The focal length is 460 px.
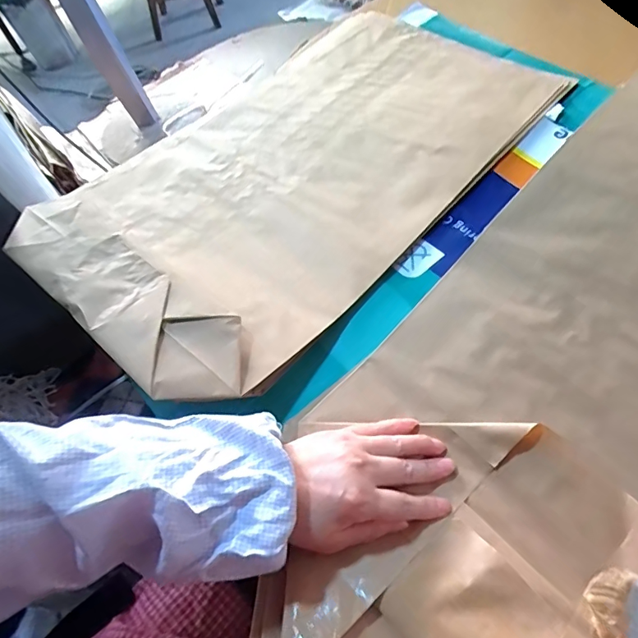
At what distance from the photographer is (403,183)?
533 millimetres

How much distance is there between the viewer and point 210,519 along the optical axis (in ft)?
0.952

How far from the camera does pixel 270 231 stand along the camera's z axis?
1.658 ft

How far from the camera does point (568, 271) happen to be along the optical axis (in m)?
0.376

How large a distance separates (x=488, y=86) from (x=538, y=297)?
37.5cm

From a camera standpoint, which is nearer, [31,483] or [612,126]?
[31,483]

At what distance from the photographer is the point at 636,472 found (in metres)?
0.321

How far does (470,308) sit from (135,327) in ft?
0.965

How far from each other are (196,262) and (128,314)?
9.8 centimetres

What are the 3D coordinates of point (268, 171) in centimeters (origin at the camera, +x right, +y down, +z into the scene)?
(-6.3, -18.3, 56.9)

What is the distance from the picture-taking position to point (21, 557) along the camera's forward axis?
26.2 cm

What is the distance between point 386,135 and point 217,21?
1.690 metres

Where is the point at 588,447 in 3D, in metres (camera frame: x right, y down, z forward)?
(0.199, 0.095, 0.333)

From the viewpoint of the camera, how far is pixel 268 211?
1.743ft

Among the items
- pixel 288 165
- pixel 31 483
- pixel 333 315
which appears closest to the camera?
pixel 31 483

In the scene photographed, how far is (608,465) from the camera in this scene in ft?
1.071

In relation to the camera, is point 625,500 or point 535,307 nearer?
point 625,500

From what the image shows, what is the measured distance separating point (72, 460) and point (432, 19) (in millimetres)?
780

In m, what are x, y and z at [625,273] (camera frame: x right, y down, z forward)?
(0.248, -0.037, 0.363)

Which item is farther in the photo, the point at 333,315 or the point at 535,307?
the point at 333,315

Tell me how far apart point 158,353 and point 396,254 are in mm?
256

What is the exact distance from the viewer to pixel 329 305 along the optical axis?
0.447 m

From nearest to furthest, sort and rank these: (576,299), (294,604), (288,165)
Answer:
(294,604) < (576,299) < (288,165)
